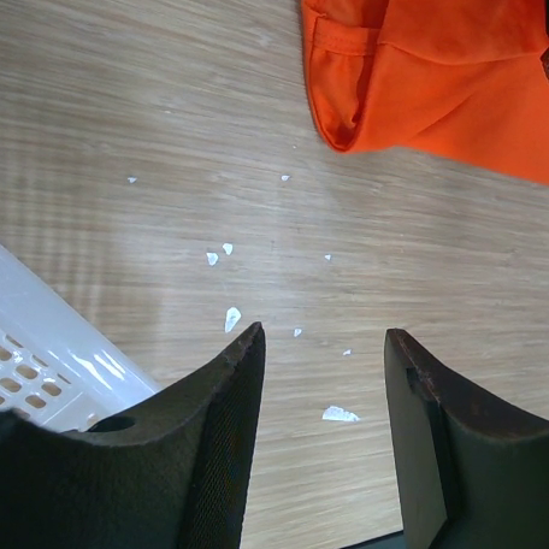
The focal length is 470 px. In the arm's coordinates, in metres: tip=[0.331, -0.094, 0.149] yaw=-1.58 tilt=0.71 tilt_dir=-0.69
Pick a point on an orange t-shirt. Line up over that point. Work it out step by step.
Orange t-shirt: pixel (424, 66)
Spot straight below the gripper: (212, 234)
Gap right in the image ~ 0.118 m
Gap up in the image ~ 0.087 m
Image right, in the arm's axes = (cos(yaw), sin(yaw)) = (cos(-1.58), sin(-1.58)) = (-0.009, -1.000)
Image up, in the arm's axes = (-sin(yaw), cos(yaw)) = (1.000, -0.009)
Move = gap right * image right + gap up * image up = 0.118 * (-0.009, -1.000) + 0.087 * (1.000, -0.009) = (0.086, -0.119) m
New position = tip + move = (0.331, -0.094) + (0.086, -0.119) = (0.417, -0.213) m
Distance to move = sqrt(0.086**2 + (-0.119)**2) = 0.147 m
Lined up before moving (within 0.02 m)? 0.147 >= 0.02, so no
